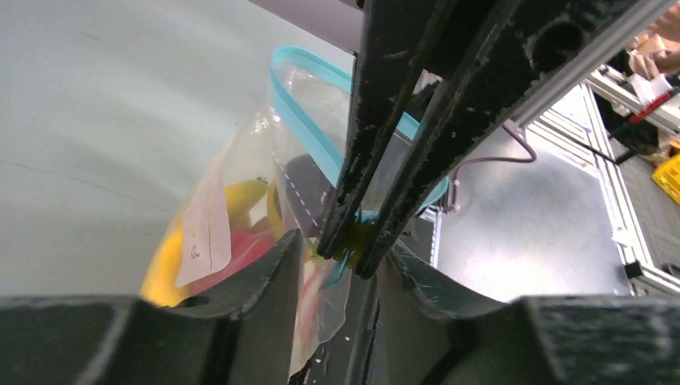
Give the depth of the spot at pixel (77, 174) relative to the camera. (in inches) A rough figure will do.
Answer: The camera is separated from the spot at pixel (77, 174) by 14 in.
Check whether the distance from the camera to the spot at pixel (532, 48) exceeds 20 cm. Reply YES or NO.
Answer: NO
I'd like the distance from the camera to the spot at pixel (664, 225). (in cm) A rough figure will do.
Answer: The spot at pixel (664, 225) sits 221 cm from the camera.
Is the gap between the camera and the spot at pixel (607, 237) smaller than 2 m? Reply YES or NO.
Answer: YES
